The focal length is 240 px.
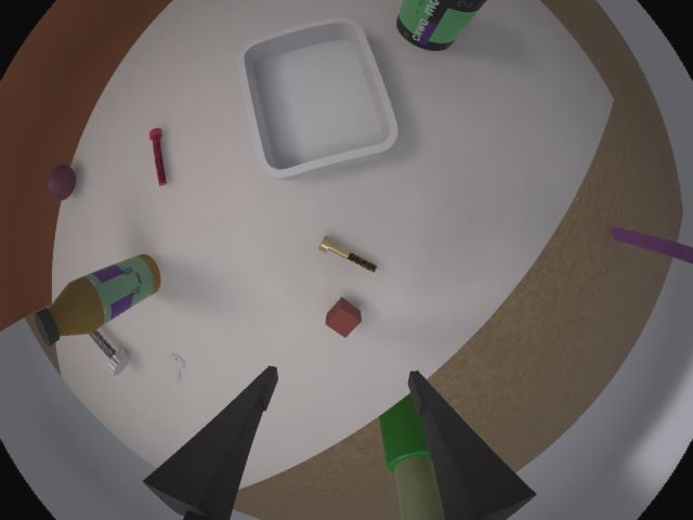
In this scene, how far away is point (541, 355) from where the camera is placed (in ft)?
4.45

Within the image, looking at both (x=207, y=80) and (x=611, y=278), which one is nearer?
(x=207, y=80)

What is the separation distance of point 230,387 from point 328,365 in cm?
14.7

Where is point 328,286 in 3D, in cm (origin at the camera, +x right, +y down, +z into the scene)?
(-1.8, 2.6, 23.8)

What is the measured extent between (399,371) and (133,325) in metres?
0.38

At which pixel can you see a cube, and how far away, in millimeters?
[343, 317], 220 millimeters

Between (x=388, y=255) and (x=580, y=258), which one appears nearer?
(x=388, y=255)

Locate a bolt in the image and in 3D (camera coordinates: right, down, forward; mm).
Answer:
(345, 254), at (0, -5, 219)

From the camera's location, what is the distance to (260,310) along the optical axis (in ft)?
0.80

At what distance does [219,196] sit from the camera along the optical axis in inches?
8.43

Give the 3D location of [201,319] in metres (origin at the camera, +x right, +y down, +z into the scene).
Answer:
(-0.171, 0.070, 0.246)

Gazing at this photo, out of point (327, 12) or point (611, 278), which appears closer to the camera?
point (327, 12)

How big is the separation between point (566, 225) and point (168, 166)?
1882 mm

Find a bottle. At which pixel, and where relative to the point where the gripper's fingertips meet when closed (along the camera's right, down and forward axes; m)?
[99,298], offset (-0.221, -0.047, -0.019)

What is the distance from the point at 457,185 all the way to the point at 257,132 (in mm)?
191

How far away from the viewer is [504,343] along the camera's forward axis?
1298mm

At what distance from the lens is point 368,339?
254 millimetres

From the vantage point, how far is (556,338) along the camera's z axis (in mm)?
1325

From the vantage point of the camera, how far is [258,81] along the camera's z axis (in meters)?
0.18

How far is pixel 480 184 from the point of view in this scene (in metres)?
0.22
